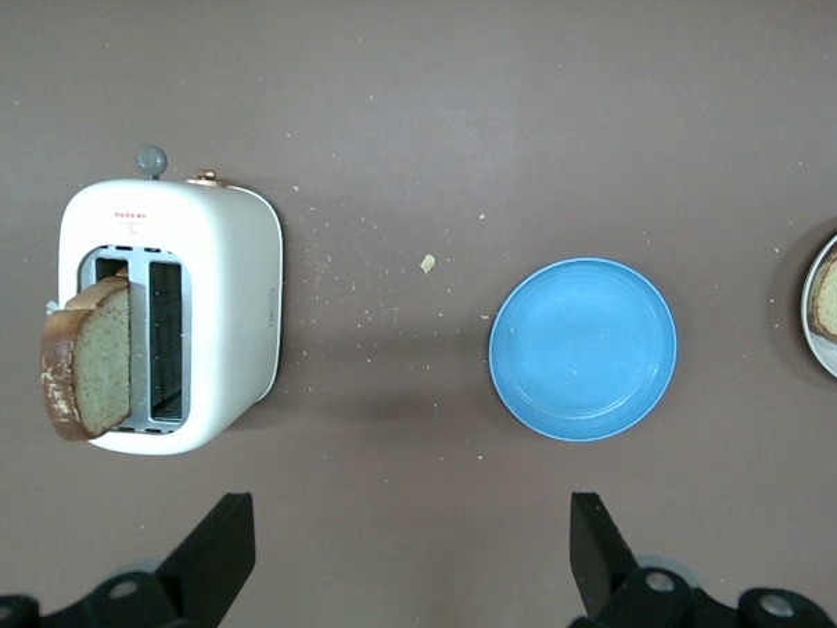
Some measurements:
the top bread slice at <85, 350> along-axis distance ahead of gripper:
8 inches
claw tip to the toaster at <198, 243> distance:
13 inches
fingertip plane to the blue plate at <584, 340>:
16 inches
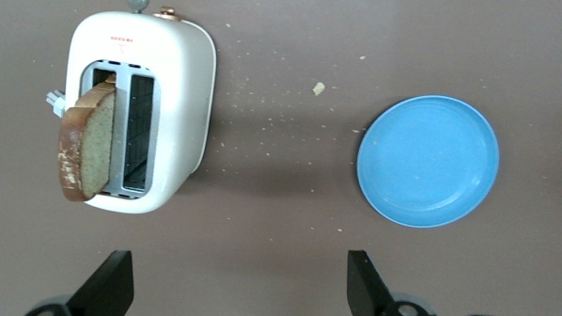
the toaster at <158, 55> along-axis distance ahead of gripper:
9 inches
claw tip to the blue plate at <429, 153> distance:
18 inches
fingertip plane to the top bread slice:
7 inches
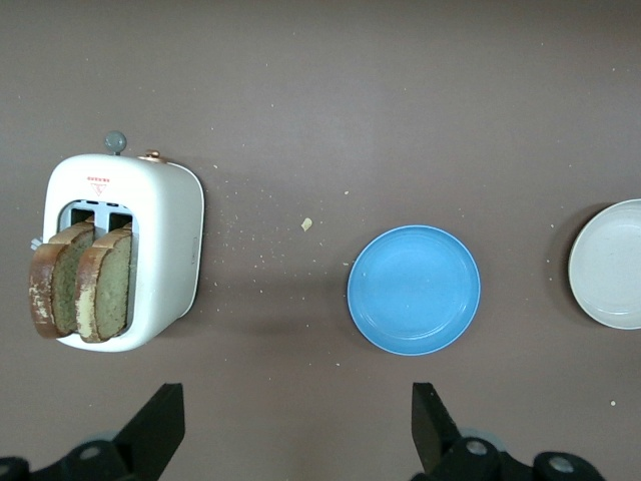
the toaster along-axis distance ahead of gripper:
10 inches
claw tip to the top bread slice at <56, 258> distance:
12 inches
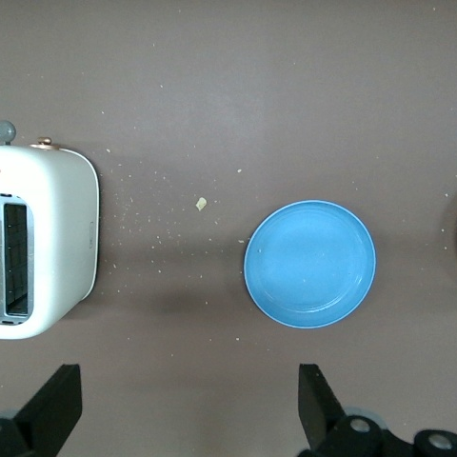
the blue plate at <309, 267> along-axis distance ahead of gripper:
16 inches
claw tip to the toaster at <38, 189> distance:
12 inches
